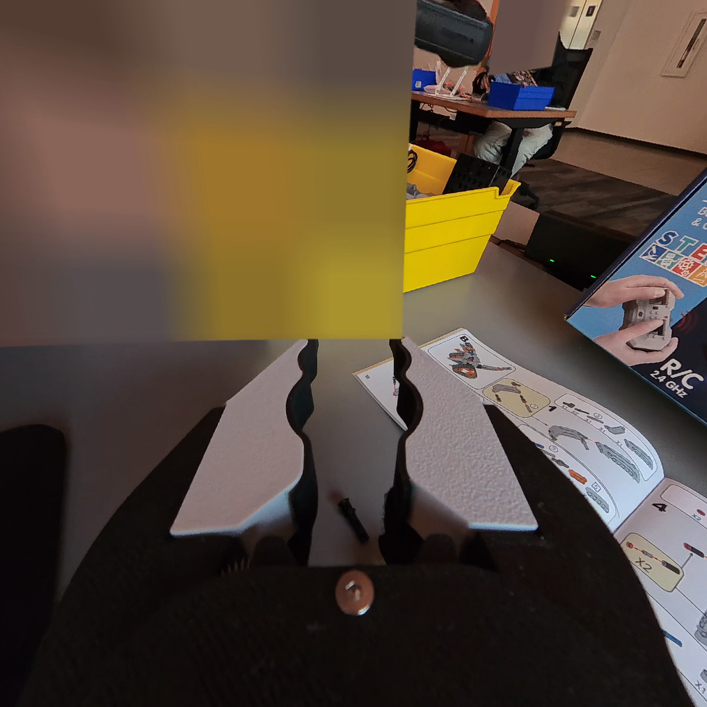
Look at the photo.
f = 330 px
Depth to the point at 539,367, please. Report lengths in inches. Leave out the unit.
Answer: 11.0
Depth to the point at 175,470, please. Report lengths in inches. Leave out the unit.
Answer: 2.9
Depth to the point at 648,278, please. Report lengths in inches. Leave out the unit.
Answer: 9.6
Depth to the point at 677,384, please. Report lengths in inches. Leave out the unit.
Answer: 8.6
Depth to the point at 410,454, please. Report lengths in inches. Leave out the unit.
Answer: 3.0
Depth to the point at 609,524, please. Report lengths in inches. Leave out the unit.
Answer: 6.9
